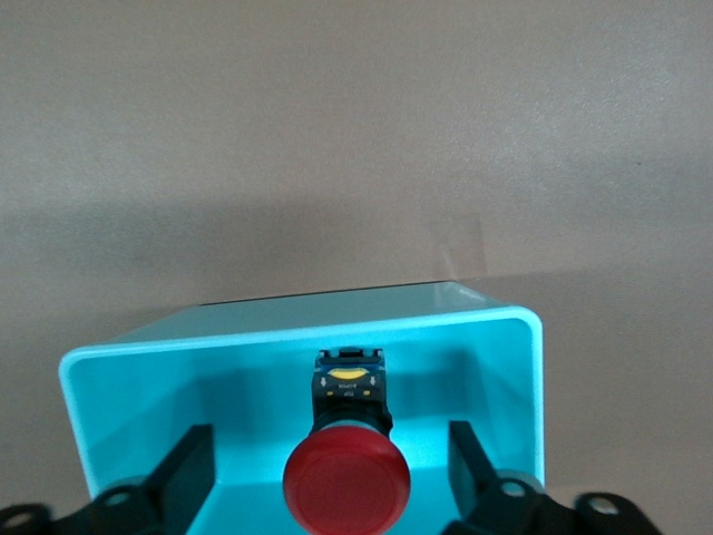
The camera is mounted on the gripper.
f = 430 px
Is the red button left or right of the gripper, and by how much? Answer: 0.7 centimeters to the right.
